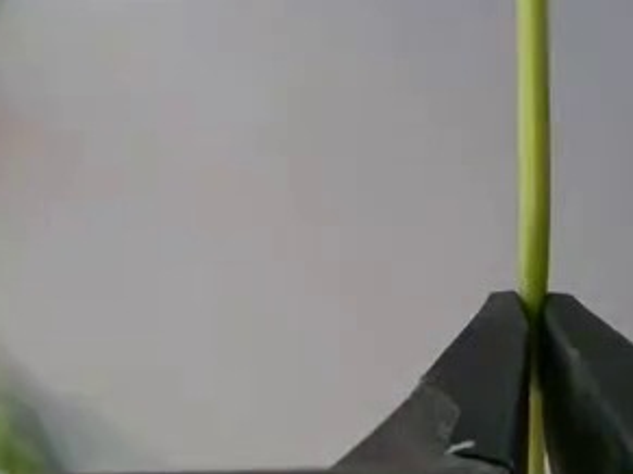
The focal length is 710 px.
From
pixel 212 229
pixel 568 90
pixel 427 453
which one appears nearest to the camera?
pixel 427 453

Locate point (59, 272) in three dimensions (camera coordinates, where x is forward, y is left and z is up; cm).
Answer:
(41.1, 13.2, -1.8)

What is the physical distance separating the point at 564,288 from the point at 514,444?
0.651 feet

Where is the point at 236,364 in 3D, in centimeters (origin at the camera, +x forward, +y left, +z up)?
(33.8, 3.4, -5.8)

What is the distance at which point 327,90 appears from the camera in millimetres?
314

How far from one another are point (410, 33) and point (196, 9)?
0.123m

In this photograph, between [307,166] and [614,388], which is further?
[307,166]

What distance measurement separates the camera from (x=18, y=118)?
43.9 centimetres

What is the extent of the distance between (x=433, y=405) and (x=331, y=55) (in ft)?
0.861

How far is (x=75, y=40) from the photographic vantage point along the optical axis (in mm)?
414

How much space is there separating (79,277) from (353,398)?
6.96 inches

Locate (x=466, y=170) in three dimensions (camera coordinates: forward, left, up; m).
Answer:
(0.273, -0.059, 0.026)

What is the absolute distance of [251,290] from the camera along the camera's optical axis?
13.15 inches

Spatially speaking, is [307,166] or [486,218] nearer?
[486,218]

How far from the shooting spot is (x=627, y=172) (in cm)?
23.5

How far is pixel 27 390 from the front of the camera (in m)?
0.422

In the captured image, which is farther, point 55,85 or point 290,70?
point 55,85

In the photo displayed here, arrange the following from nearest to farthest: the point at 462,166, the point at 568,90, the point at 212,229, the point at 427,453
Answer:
the point at 427,453 → the point at 568,90 → the point at 462,166 → the point at 212,229

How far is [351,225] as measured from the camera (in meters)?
0.304

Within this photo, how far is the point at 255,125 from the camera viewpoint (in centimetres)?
33.7

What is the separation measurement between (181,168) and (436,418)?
310 millimetres

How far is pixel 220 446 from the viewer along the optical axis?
341 mm

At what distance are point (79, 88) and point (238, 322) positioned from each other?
166 millimetres
